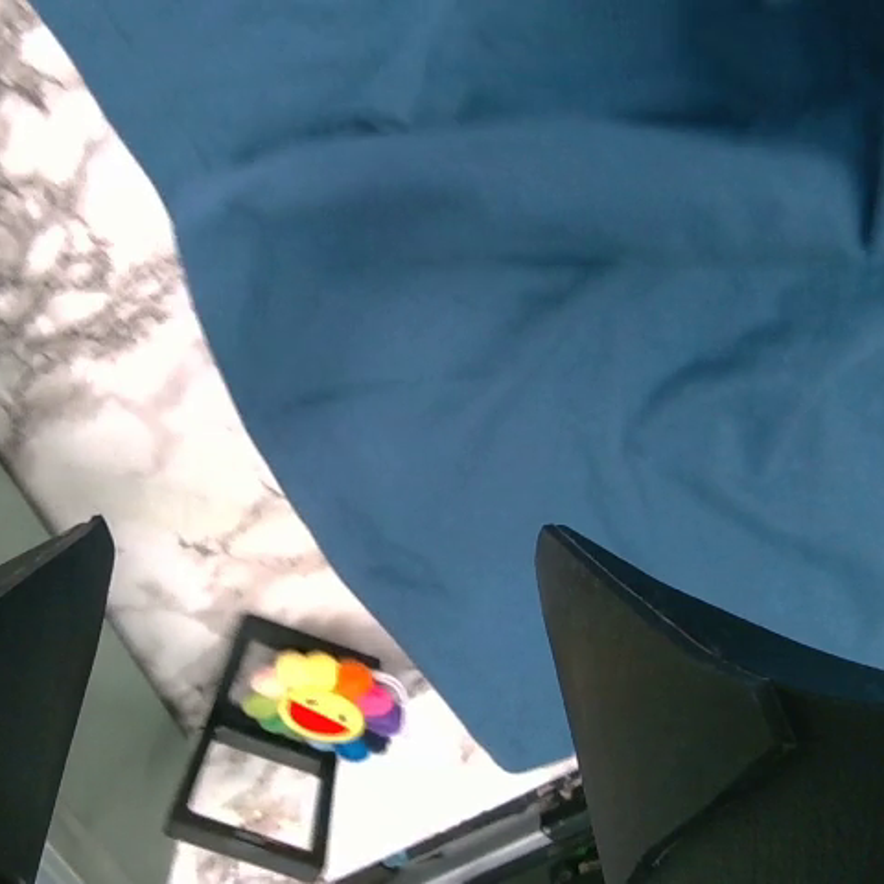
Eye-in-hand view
If you want to line up with the garment at pixel (584, 266), is it a left or a right move? right
how much further forward from the gripper tips to the garment at pixel (584, 266)
[cm] No need to be exact. 12
